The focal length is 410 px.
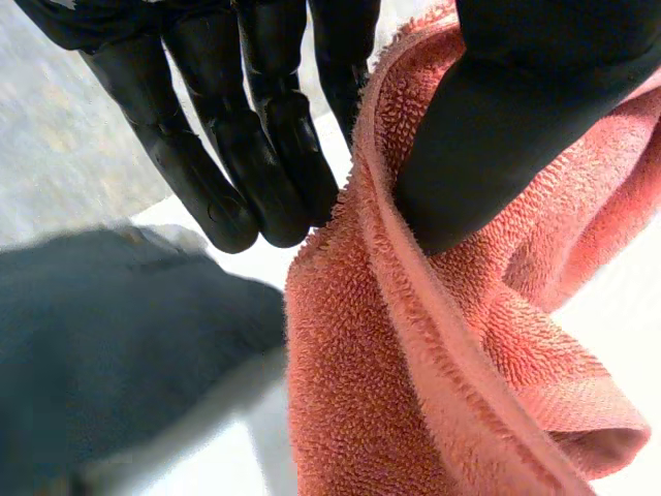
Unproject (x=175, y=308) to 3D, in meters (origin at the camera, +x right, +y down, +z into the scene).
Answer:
(-0.091, 0.033, 0.236)

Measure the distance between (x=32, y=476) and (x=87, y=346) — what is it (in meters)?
0.06

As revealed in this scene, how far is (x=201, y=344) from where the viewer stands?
23.3 centimetres

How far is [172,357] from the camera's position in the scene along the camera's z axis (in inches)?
8.90

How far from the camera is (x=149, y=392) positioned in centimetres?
21.9

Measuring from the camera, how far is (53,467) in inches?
7.71

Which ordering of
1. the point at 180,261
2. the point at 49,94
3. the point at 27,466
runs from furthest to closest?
1. the point at 49,94
2. the point at 180,261
3. the point at 27,466

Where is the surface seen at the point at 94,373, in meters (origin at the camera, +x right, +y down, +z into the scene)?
(-0.124, 0.064, 0.210)

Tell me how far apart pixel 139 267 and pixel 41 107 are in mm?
439

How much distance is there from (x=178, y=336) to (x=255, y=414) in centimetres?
6.9

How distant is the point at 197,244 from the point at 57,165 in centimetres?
33.5

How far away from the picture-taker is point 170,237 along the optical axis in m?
0.38

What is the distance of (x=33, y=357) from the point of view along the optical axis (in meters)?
0.20

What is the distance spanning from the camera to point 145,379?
8.60 inches

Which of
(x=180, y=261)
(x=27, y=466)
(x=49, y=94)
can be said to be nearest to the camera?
(x=27, y=466)

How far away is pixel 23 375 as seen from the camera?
0.19 metres

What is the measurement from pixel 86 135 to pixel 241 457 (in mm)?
530

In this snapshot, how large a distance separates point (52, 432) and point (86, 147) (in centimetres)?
49.7

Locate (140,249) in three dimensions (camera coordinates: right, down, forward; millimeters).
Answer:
(-135, -1, 286)

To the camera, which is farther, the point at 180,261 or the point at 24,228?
the point at 24,228

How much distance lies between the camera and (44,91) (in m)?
0.53

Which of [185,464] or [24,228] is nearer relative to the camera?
[185,464]

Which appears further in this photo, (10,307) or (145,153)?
(145,153)
